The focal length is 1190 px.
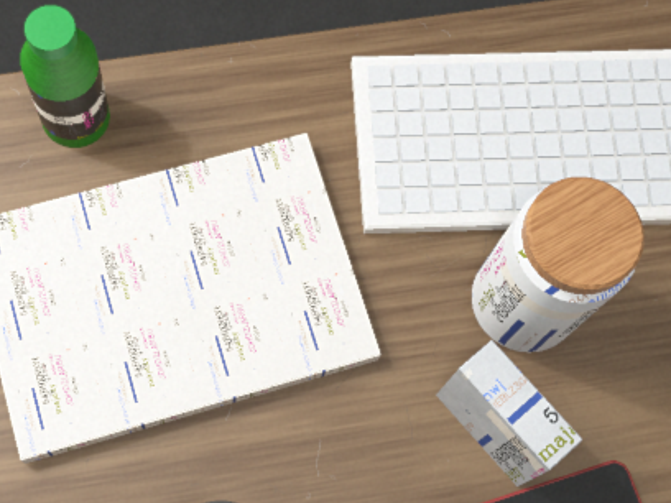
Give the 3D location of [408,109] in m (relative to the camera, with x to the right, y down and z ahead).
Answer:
(0.051, -0.100, 0.833)

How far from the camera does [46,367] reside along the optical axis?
29.74 inches

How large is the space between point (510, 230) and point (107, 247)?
26.7cm

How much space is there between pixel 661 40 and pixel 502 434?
1.120 ft

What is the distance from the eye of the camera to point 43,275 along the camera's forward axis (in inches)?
30.46

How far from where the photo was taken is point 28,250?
30.63 inches

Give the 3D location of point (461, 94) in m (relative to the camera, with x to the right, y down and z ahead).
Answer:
(0.088, -0.111, 0.840)

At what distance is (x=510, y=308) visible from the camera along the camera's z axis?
73.5 cm

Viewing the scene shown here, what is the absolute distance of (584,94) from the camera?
0.848 meters

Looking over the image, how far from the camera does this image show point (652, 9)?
894 mm

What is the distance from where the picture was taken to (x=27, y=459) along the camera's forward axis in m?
0.740

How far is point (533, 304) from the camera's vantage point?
27.82 inches

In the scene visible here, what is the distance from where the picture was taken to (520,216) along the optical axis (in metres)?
0.693

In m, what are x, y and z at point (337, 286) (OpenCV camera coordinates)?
(0.002, 0.024, 0.789)
